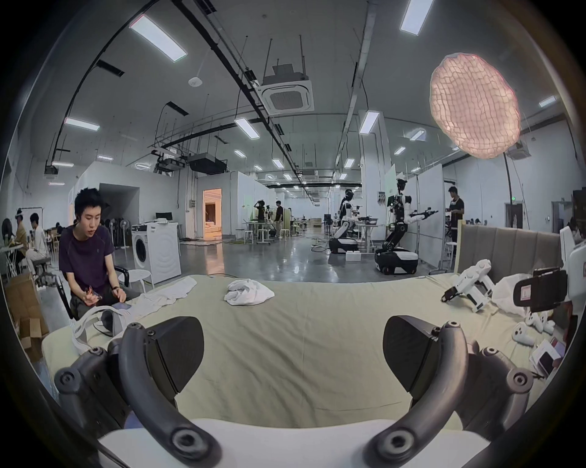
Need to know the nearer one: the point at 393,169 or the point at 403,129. the point at 393,169
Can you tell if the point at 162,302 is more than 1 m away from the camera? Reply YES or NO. NO
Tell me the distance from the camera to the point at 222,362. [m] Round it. 0.4 m
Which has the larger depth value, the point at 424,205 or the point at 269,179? the point at 269,179
